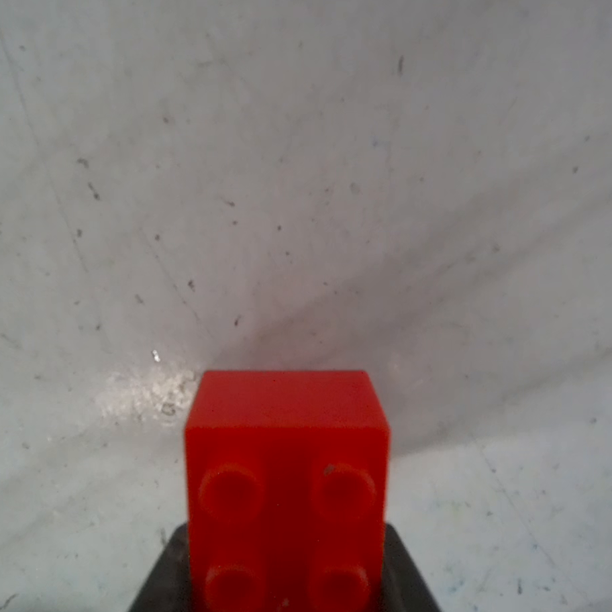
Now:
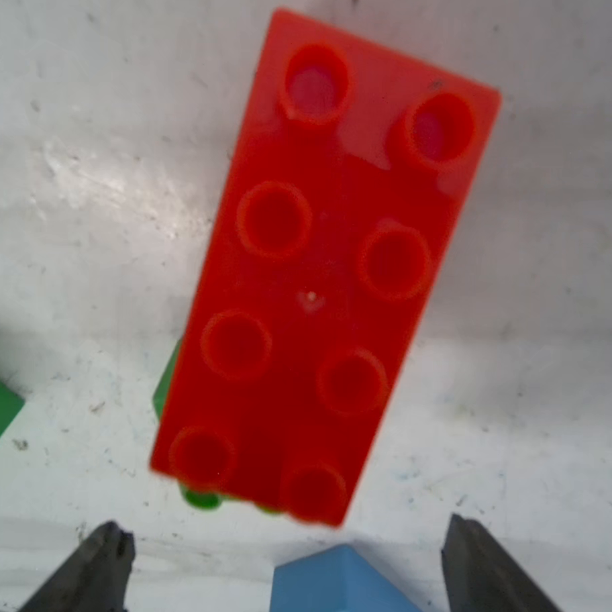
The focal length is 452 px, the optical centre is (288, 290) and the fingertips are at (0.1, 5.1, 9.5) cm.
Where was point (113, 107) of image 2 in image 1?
[74, 422]
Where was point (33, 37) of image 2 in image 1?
[8, 405]
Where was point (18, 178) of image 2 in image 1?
[32, 497]
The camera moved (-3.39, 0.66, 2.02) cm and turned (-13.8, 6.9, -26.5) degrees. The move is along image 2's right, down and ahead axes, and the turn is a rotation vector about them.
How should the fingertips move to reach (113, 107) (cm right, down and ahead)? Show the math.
Match in image 1: (74, 422)
Lens distortion: small
Without the rotation = (74, 422) rotated by (13.8, -6.9, 26.5) degrees = (-6, 192)
Parallax in x = -6 - 113 = -119 px
Pixels from centre = -6 - 288 = -294 px
Depth = (focal length × move right - pixels from centre × move ahead) / parallax = (452 × (-3.39) - (-294) × 2.02) / (-119) = (-1532.28 - (-593.88)) / (-119) = -938.4 / (-119) = 7.9 cm
Right of the camera ≈ -3.1 cm
Down from the camera ≈ -3.0 cm
Offset = (right, down, depth) - fingertips = (-3.1, -3.0, 7.9) - (0.1, 5.1, 9.5) = (-3.2, -8.1, -1.6) cm
Between the fingers? no
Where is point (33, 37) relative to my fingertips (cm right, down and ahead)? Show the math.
Match in image 1: (8, 405)
Lens distortion: small
Without the rotation = (8, 405) rotated by (13.8, -6.9, 26.5) degrees = (-72, 141)
Parallax in x = -72 - 33 = -105 px
Pixels from centre = -72 - 288 = -360 px
Depth = (focal length × move right - pixels from centre × move ahead) / parallax = (452 × (-3.39) - (-360) × 2.02) / (-105) = (-1532.28 - (-727.2)) / (-105) = -805.08 / (-105) = 7.7 cm
Right of the camera ≈ -4.3 cm
Down from the camera ≈ -4.0 cm
Offset = (right, down, depth) - fingertips = (-4.3, -4.0, 7.7) - (0.1, 5.1, 9.5) = (-4.4, -9.1, -1.8) cm
Between the fingers? no
